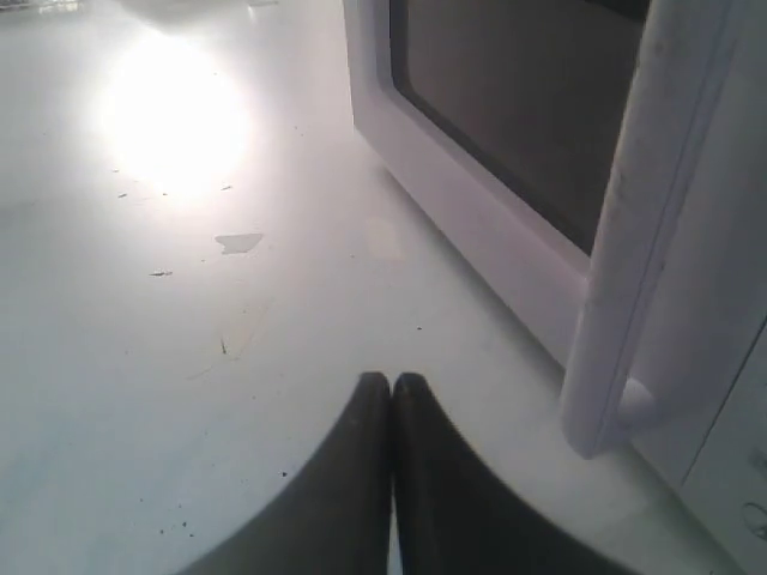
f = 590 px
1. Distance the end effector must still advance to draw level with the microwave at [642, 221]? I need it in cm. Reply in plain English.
Depth-wise, along the approach, the microwave at [642, 221] lies in front of the fingers by 4.8 centimeters.
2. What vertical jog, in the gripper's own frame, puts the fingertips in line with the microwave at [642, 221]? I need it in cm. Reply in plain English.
In the gripper's own frame, the vertical correction needed to align with the microwave at [642, 221] is 2.8 centimeters up.
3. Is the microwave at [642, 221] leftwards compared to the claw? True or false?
False.
